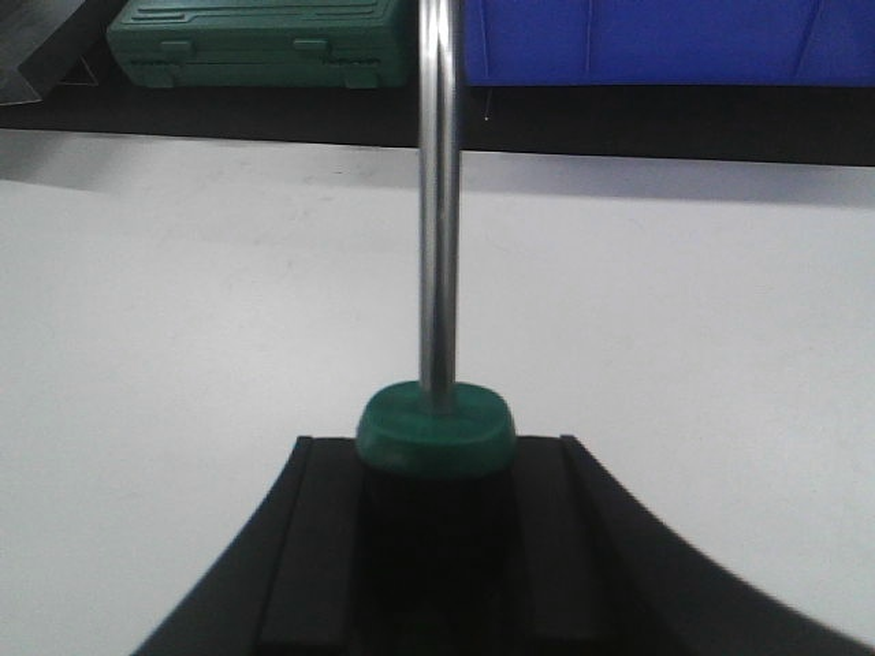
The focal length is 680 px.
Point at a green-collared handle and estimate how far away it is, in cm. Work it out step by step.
Location: (435, 428)
Edge pixels: (359, 426), (516, 434)
Size in pixels = √((516 − 359)² + (434 − 426)²) = 157 px
Actual size ≈ 2.2 cm
Distance from the camera = focal length × actual size ÷ size in pixels = 680 × 2.2 ÷ 157 = 9.5 cm
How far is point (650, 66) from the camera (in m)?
0.679
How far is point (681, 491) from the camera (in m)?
0.478
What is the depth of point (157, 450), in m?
0.556
